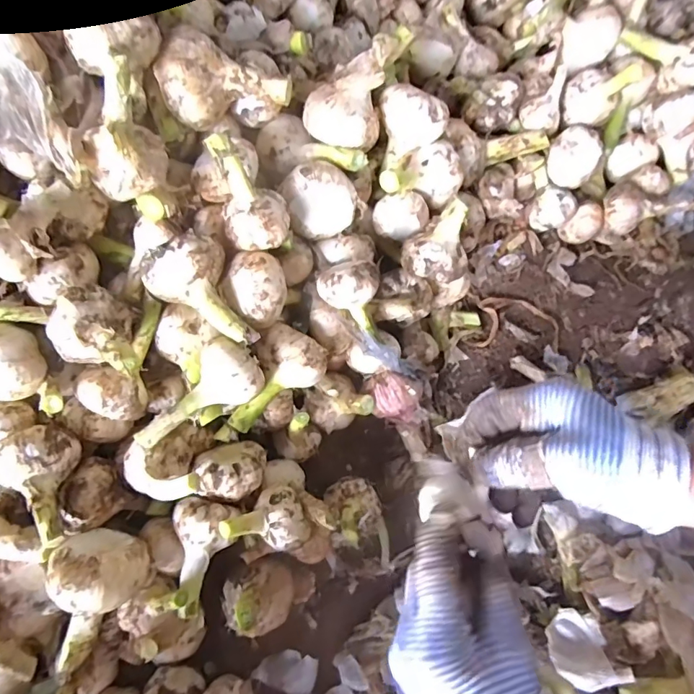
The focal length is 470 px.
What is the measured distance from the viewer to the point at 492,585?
26.2cm

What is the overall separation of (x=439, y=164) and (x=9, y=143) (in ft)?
1.088

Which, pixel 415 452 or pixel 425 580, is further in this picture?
pixel 415 452

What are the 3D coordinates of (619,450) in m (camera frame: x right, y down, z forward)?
(0.143, 0.054, 0.246)

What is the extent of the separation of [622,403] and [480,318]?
16.1 cm

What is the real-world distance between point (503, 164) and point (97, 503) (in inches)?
18.67

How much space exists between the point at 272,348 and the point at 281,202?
0.372 ft

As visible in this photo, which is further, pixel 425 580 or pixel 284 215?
pixel 284 215

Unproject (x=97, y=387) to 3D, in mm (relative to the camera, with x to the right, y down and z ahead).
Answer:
(-185, 30, 348)

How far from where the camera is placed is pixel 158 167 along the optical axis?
0.353 meters

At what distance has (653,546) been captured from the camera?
1.302ft

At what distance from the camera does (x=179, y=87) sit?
0.335 metres

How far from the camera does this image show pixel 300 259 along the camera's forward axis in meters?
0.393

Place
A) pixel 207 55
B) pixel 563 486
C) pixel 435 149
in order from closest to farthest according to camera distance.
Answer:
pixel 563 486, pixel 207 55, pixel 435 149

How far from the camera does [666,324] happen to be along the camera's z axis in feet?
1.609

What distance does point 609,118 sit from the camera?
489 mm

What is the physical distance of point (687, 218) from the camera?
0.521 meters

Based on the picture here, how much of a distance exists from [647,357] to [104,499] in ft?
1.711

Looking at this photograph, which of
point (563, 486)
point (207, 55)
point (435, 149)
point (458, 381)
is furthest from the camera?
point (458, 381)

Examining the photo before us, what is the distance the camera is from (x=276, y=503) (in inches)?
14.52

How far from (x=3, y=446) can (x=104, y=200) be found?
0.193m

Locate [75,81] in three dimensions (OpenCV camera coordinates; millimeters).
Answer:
(-192, -188, 331)

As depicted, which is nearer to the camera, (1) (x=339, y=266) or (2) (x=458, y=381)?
(1) (x=339, y=266)
